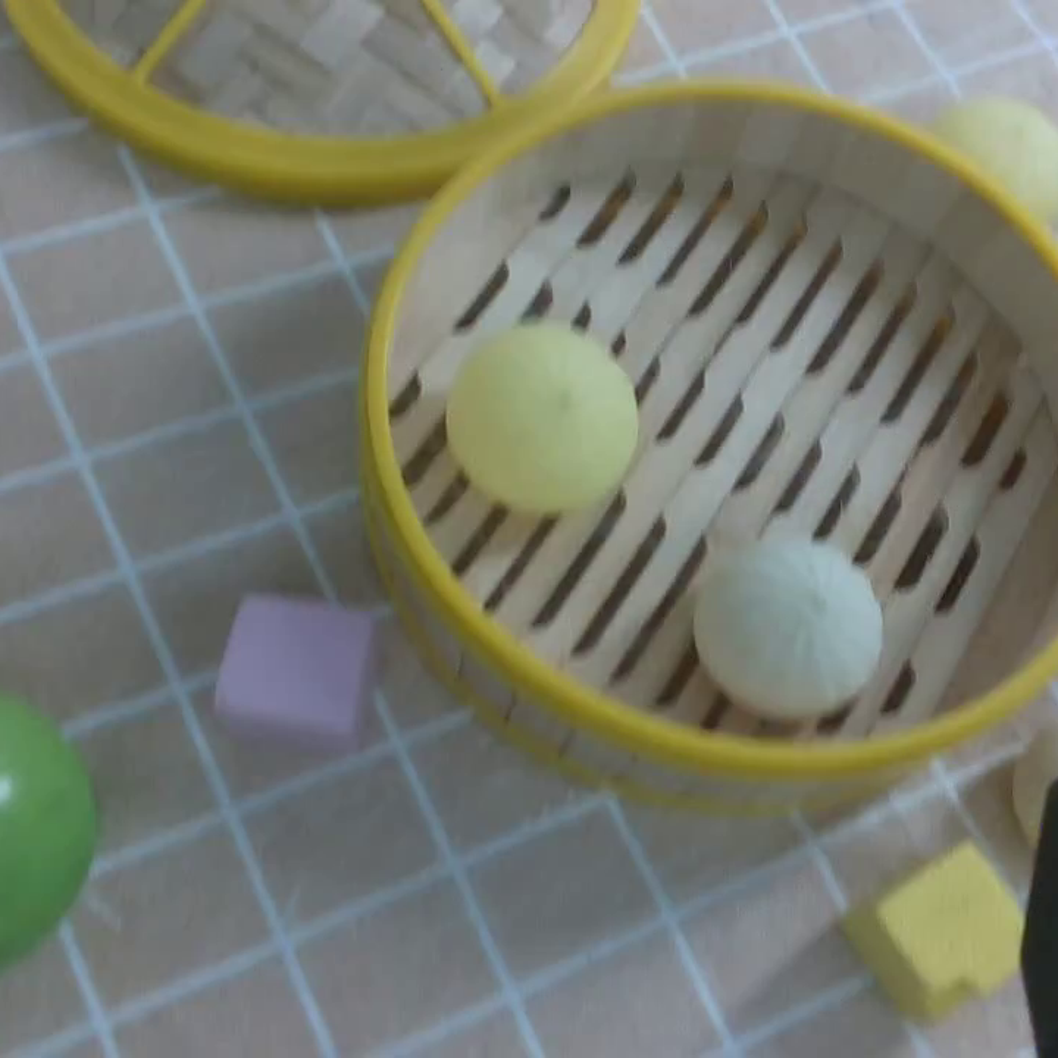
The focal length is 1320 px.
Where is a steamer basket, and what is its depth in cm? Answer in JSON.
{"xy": [844, 313], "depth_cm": 42.9}
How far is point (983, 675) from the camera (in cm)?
37.5
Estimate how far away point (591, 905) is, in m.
0.374
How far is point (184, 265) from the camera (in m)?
0.426
